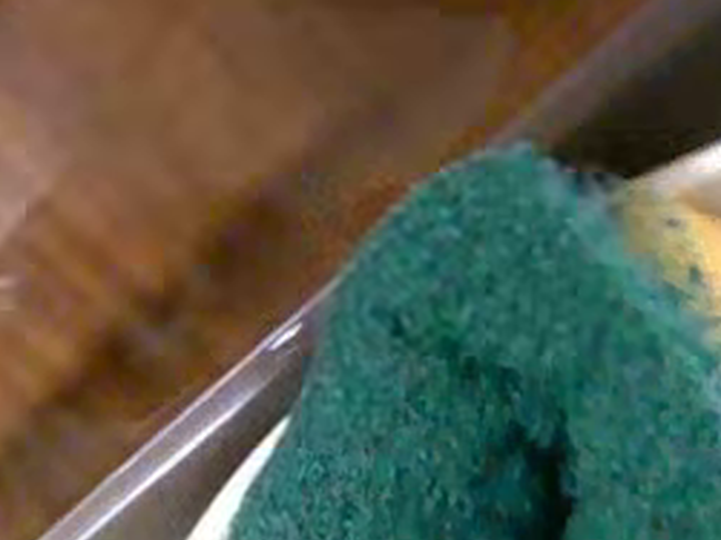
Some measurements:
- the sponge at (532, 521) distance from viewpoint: 3.0 in.
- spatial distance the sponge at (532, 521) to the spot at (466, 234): 0.9 in.
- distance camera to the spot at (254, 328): 4.2 in.
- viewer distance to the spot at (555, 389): 2.9 in.
